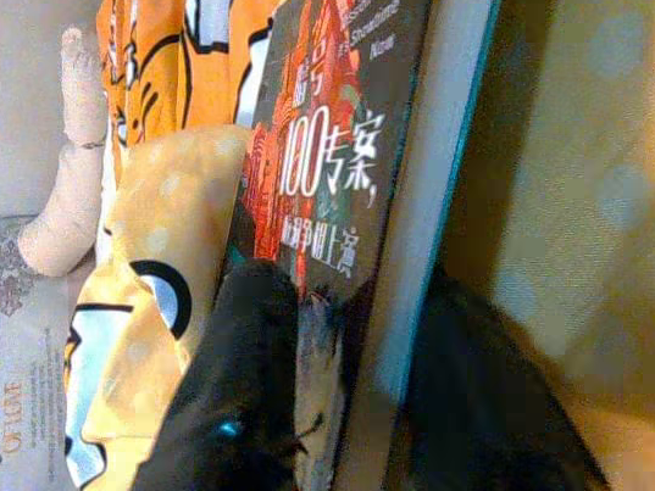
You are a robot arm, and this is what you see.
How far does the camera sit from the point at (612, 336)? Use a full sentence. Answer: The scene depth at the point at (612, 336) is 3.1 inches.
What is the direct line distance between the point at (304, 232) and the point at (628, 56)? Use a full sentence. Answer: A string stretched from the point at (304, 232) to the point at (628, 56) would measure 2.7 inches.
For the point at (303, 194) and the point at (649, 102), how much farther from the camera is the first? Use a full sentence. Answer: The depth of the point at (303, 194) minus the depth of the point at (649, 102) comes out to 1.8 inches.
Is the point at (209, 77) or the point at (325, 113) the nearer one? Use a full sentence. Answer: Between the point at (209, 77) and the point at (325, 113), the lens is nearest to the point at (325, 113).
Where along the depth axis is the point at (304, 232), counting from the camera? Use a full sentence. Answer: The point at (304, 232) lies at roughly 4.5 inches from the camera.
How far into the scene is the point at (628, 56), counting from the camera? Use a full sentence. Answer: The distance between the lens and the point at (628, 56) is 3.0 inches.
